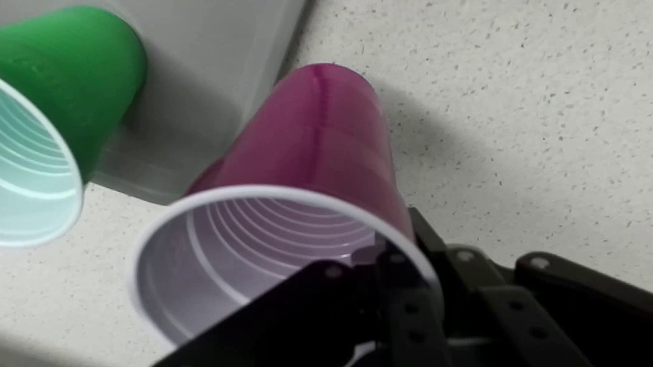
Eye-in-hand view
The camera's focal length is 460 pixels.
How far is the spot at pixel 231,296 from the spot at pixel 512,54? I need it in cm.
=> About 20.4 cm, straight-line.
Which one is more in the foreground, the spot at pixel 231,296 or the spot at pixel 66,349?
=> The spot at pixel 231,296 sits closer.
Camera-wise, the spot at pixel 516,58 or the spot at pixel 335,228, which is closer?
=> The spot at pixel 335,228 is nearer.
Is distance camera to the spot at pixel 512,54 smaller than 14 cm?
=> no
